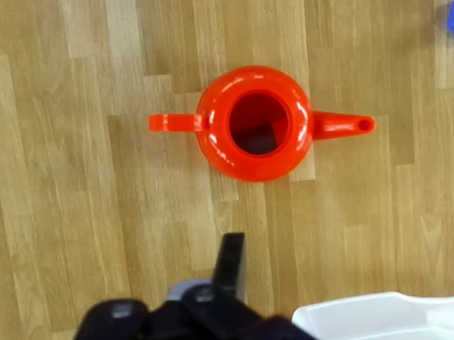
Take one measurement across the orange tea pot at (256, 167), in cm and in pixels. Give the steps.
Actual span ≈ 10.1 cm
Edges: (233, 69), (287, 174)
Apparent span = √((287 − 233)² + (174 − 69)²) = 118 px
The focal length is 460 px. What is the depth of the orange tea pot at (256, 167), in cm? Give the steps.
Depth = focal length × actual span ÷ apparent span = 460 × 10.1 ÷ 118 = 39.4 cm
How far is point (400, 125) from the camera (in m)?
0.496
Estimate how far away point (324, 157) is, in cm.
49.0
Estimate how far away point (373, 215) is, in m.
0.507
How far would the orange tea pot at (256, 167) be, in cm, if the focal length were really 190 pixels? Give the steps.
Depth = focal length × actual span ÷ apparent span = 190 × 10.1 ÷ 118 = 16.3 cm
